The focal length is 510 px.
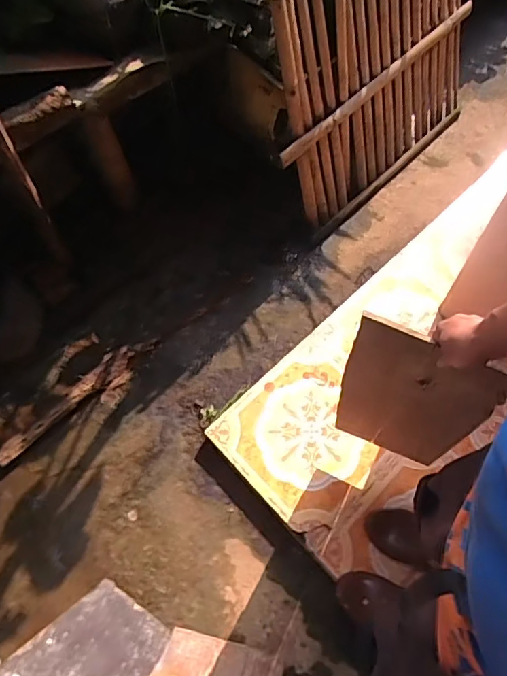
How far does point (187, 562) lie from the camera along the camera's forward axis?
1.333 m

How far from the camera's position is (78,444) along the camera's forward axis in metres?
1.451

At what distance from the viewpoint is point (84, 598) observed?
1.268 meters

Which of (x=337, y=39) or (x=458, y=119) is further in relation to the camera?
(x=458, y=119)

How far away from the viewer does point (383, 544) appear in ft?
4.088

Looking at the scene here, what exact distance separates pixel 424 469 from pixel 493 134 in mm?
1325

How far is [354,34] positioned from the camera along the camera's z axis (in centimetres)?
130.6

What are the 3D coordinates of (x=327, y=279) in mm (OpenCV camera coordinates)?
(243, -192, 1625)

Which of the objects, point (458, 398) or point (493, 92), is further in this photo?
point (493, 92)

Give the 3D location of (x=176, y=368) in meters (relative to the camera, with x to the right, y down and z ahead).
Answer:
(-0.219, 0.084, 1.542)

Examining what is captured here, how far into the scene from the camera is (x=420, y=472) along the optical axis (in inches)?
50.67

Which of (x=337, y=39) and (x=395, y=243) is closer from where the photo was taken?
(x=337, y=39)

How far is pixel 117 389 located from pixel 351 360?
83.6 cm

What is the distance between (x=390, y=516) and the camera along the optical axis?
4.143 feet

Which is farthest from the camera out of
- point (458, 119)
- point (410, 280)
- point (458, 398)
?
point (458, 119)

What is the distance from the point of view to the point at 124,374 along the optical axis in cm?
151.5

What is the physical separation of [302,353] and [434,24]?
44.66 inches

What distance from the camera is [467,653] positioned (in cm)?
50.8

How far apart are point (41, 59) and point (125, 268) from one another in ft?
2.596

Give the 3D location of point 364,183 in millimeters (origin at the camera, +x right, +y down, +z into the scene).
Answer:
(386, -534, 1692)

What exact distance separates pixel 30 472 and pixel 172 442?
36.2 cm

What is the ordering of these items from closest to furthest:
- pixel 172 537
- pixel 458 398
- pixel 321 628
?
pixel 458 398
pixel 321 628
pixel 172 537

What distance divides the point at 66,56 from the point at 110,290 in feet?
2.097
